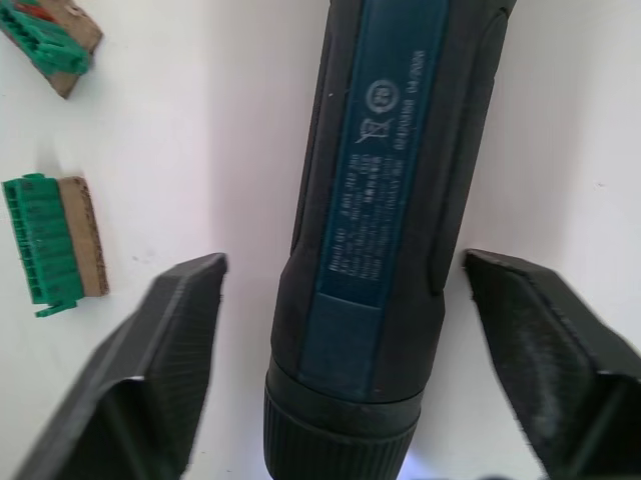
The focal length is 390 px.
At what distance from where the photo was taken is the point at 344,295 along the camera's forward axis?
3.21 inches

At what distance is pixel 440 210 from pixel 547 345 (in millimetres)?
30

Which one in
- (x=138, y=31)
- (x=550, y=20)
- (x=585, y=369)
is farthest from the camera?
(x=138, y=31)

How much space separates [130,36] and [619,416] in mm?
150

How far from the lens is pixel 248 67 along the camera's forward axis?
4.19 inches

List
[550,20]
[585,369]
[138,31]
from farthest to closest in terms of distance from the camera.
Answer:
[138,31] > [550,20] > [585,369]

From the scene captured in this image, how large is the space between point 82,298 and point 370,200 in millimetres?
130

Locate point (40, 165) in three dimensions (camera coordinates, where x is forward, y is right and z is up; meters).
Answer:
(0.142, -0.103, 0.026)

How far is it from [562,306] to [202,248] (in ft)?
0.325

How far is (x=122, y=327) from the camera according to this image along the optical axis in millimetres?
67

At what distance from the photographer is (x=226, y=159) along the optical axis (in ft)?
0.376

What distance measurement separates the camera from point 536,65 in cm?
8.7

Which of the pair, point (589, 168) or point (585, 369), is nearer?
point (585, 369)

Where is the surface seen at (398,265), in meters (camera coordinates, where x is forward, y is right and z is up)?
(0.078, 0.015, -0.006)

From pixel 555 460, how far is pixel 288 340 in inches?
2.11

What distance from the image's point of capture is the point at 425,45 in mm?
69

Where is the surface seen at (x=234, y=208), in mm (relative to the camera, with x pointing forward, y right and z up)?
(118, -26, 9)

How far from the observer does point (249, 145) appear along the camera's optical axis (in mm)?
111

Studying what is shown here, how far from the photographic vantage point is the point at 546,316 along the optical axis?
67 millimetres

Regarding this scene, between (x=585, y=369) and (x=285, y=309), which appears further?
(x=285, y=309)

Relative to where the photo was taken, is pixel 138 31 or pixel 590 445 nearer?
pixel 590 445

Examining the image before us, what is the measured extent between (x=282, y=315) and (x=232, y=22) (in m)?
0.080

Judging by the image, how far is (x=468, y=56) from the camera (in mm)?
71
